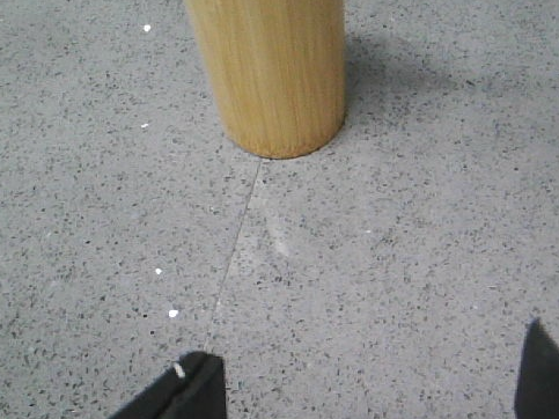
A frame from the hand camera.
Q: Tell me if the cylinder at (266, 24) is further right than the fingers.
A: no
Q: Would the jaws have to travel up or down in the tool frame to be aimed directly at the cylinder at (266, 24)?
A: It's up.
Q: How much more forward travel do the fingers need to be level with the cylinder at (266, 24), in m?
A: 0.183 metres along the approach axis.
